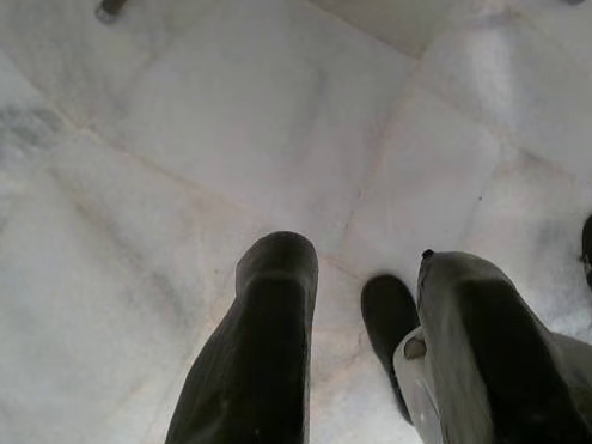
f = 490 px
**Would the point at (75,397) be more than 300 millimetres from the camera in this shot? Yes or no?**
Yes.

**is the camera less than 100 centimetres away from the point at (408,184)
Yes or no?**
Yes.

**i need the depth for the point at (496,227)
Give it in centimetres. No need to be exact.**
That's 61 centimetres.

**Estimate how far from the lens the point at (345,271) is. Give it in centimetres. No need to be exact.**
The point at (345,271) sits about 62 centimetres away.

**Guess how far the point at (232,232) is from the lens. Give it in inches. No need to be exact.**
Approximately 25 inches.

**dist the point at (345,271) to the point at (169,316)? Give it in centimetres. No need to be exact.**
Around 24 centimetres.

